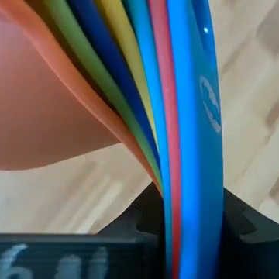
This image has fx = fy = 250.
(1) Tell me the distance from the viewpoint to pixel column 240, row 227.
Solution: 60 millimeters or so.
(2) For this image, determine the depth of the flat handles at column 178, row 123.
Solution: The camera is 61 millimeters from the flat handles at column 178, row 123.
(3) What's the range from the camera to pixel column 191, row 179?
Solution: Close to 61 millimeters.
(4) I want to know how far pixel column 206, row 86 is from the camera.
Solution: Looks like 66 millimeters.
(5) Work out how far pixel column 258, row 256 is from the camera's viewpoint.
Solution: Roughly 48 millimeters from the viewpoint.
(6) Depth reading at pixel column 140, row 225?
Solution: About 63 millimeters.
